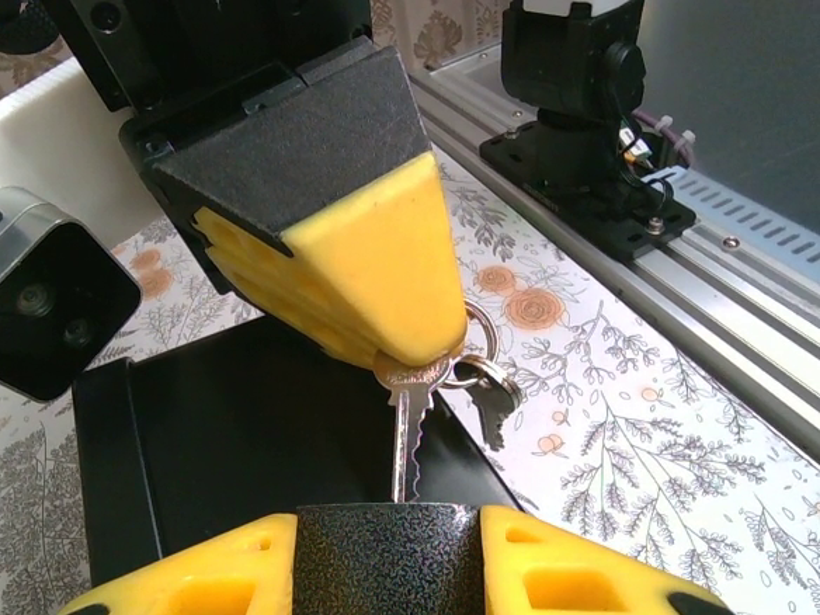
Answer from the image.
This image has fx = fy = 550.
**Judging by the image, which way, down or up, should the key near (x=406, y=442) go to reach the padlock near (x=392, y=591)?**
down

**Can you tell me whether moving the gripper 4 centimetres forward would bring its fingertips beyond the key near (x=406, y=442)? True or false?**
true

